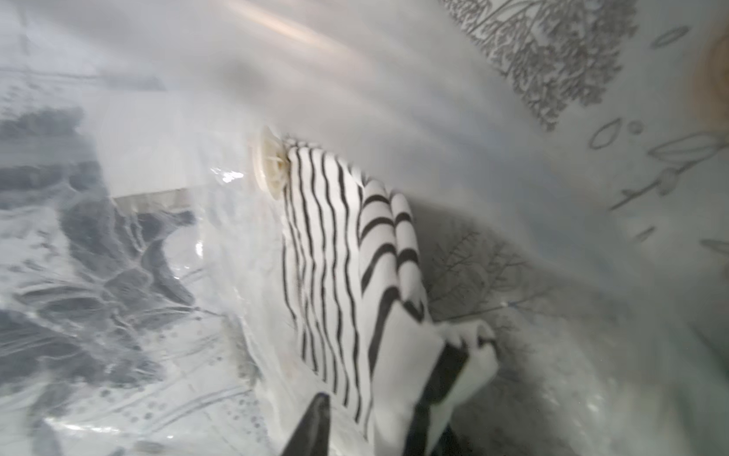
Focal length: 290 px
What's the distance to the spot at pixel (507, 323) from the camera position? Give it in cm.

Approximately 11.9 cm.

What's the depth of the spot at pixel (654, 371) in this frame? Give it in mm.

Approximately 83 mm.

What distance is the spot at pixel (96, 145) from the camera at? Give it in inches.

Approximately 19.1 in.

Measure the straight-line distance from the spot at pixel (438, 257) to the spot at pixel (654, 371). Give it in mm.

Approximately 81 mm.

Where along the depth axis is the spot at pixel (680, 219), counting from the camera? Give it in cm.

Approximately 7.3 cm.

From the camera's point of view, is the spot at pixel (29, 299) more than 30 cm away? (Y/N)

Y.

